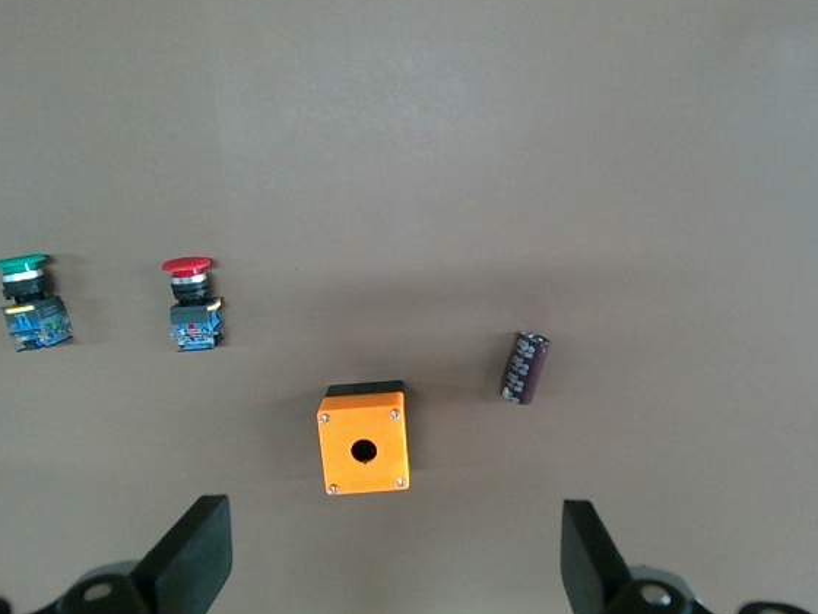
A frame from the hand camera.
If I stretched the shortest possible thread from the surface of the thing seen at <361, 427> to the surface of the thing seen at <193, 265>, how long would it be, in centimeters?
15 centimeters
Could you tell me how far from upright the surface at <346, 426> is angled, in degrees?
89°
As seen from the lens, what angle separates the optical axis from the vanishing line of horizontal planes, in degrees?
77°
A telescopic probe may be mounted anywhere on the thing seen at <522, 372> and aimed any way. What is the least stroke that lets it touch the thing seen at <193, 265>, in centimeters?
27 centimeters
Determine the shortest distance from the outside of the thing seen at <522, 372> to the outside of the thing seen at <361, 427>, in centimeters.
9 centimeters
